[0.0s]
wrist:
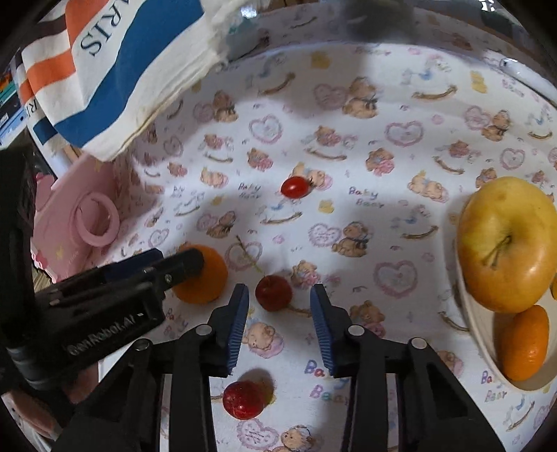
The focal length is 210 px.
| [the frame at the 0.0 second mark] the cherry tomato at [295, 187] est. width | 2.9 cm |
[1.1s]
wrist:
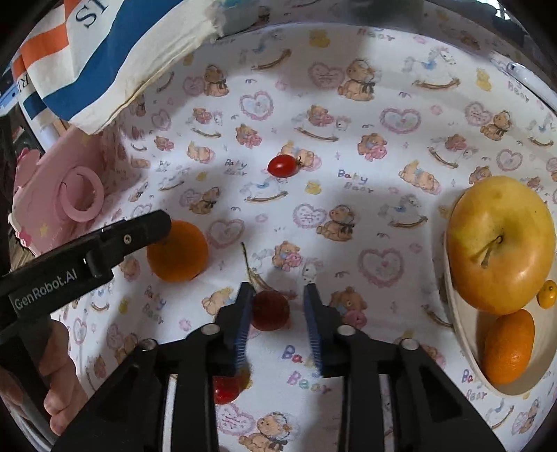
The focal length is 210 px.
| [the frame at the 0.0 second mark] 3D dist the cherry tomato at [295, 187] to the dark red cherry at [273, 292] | 11.2 cm |
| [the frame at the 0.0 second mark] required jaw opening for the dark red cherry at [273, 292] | 2.6 cm |
